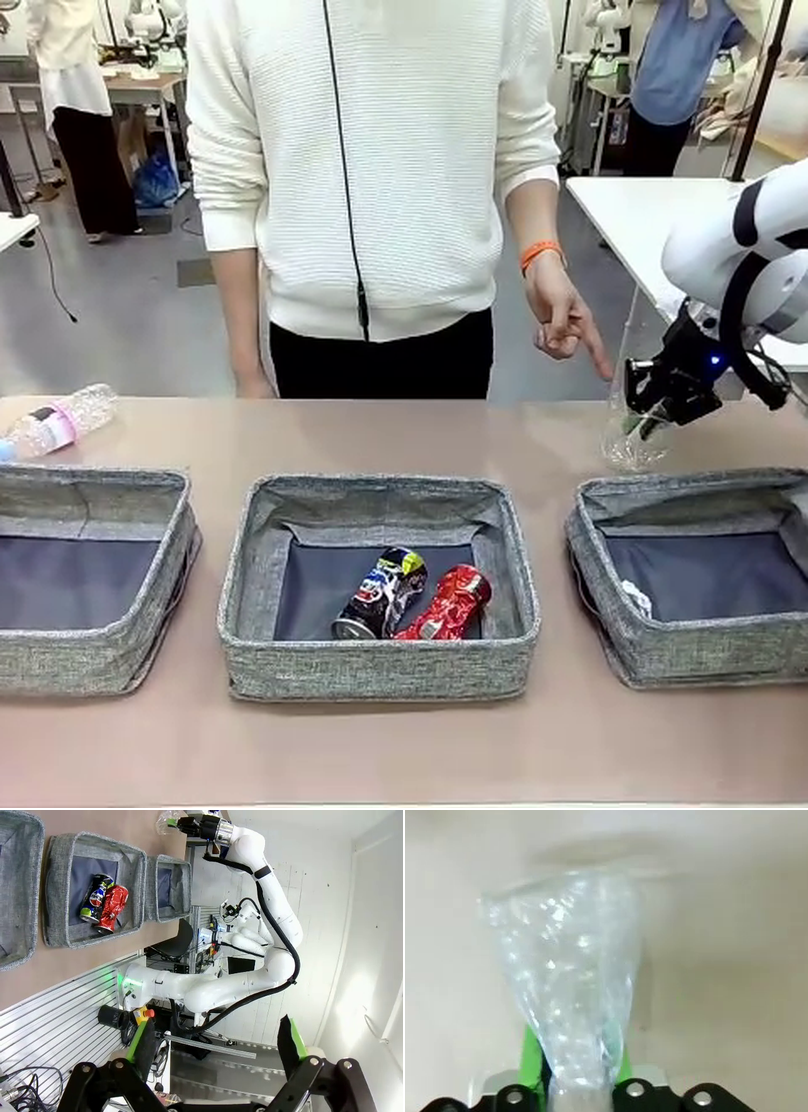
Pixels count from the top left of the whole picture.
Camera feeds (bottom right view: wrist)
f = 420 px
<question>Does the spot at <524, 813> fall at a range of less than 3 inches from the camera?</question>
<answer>nope</answer>
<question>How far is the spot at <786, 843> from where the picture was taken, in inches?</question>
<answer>5.6 inches, roughly.</answer>
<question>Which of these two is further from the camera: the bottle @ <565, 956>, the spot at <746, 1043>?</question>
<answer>The spot at <746, 1043> is more distant.</answer>
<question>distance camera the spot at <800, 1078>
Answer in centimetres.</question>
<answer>Around 17.1 centimetres.</answer>
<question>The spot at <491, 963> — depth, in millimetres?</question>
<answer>Approximately 192 millimetres.</answer>
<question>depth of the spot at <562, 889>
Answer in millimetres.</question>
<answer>It's 134 millimetres away.</answer>
